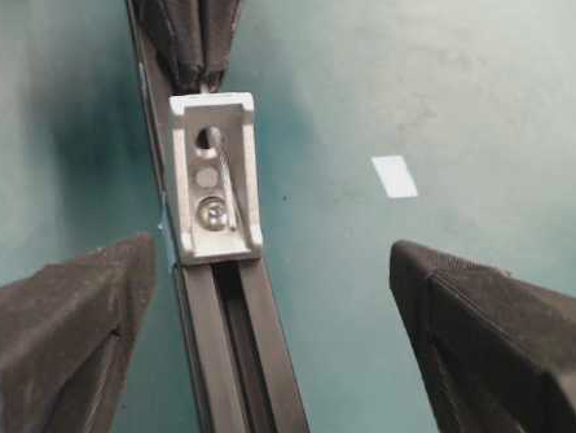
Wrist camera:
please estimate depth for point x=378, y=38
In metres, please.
0.314 metres
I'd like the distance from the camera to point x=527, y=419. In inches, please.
3.9 inches
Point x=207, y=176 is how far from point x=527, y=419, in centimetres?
11.0 centimetres
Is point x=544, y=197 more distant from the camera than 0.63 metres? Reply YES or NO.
NO
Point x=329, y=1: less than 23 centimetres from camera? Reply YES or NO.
NO
